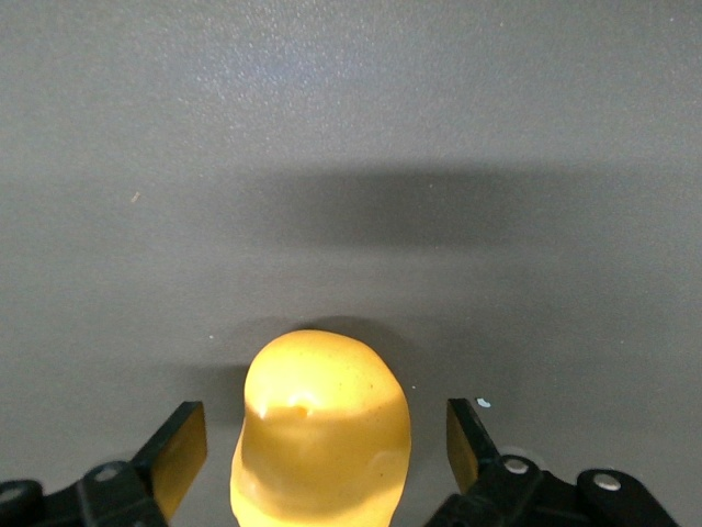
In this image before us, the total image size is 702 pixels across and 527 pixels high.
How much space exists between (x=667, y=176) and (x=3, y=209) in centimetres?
25.1

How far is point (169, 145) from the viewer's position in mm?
155

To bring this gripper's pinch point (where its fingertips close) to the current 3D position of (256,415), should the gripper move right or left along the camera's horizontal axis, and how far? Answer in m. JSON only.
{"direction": "left", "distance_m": 0.023}

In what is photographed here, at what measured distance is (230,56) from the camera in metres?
0.15

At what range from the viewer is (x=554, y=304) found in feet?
0.56

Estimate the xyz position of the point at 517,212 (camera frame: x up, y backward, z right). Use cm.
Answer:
(2.1, -15.9, 6.1)

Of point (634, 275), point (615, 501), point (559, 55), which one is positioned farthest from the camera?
point (634, 275)

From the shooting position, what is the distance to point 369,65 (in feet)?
0.48

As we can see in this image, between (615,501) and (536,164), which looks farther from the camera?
(536,164)

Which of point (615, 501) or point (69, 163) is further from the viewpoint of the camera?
point (69, 163)

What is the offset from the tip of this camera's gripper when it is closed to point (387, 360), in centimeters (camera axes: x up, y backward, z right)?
(2.4, -1.4, 2.4)

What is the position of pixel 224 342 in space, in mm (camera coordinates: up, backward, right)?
(-31, -178, -54)

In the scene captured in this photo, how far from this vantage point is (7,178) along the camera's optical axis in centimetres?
16.0

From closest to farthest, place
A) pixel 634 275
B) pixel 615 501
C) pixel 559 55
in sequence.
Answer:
pixel 615 501, pixel 559 55, pixel 634 275

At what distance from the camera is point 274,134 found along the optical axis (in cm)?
15.3

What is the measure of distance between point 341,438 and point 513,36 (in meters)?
0.14

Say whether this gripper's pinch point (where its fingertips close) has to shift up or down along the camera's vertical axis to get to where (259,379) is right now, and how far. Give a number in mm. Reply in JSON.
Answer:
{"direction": "up", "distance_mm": 24}

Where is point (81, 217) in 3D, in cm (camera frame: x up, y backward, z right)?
(2.0, -16.4, -10.6)

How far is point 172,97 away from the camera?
0.493 ft

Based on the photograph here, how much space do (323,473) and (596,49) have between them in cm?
16.8

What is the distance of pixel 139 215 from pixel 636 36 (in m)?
0.19

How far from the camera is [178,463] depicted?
0.419 feet

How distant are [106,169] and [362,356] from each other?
118 mm

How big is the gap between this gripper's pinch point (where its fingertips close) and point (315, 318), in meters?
0.04

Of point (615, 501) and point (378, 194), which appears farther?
point (378, 194)

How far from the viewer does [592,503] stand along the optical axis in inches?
3.63

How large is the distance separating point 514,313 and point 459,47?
101 millimetres
